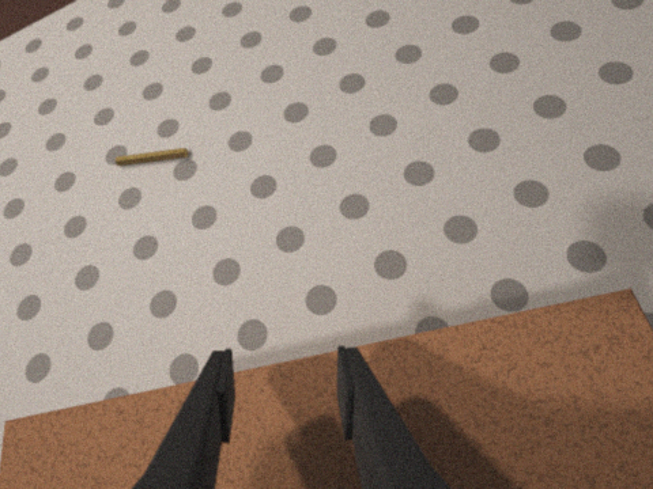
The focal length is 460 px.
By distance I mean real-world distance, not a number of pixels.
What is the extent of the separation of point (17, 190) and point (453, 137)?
251mm

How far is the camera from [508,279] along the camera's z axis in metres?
0.197

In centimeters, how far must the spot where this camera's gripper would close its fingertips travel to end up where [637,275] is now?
15.7

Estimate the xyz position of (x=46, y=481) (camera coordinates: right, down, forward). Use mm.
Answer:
(-73, 62, 114)

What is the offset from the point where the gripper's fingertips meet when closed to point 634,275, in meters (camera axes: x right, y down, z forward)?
(0.128, -0.016, 0.089)

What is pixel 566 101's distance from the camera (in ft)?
0.747

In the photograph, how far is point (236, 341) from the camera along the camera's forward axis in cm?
20.2

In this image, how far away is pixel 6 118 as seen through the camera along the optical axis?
0.949 ft

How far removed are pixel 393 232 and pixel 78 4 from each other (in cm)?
30.2

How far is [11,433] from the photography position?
0.121 metres

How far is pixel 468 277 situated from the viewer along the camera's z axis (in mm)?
199

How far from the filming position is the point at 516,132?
0.225m

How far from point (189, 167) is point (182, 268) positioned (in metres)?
0.060

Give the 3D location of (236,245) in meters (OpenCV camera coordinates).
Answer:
(-0.045, 0.000, 0.222)

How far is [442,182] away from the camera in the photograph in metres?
0.220

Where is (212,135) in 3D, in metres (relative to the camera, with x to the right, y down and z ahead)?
(-0.064, -0.062, 0.254)

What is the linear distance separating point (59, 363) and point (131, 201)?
9.0 centimetres

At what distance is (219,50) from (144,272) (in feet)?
0.490

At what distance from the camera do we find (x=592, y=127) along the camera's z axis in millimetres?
220

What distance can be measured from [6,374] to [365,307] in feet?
0.584
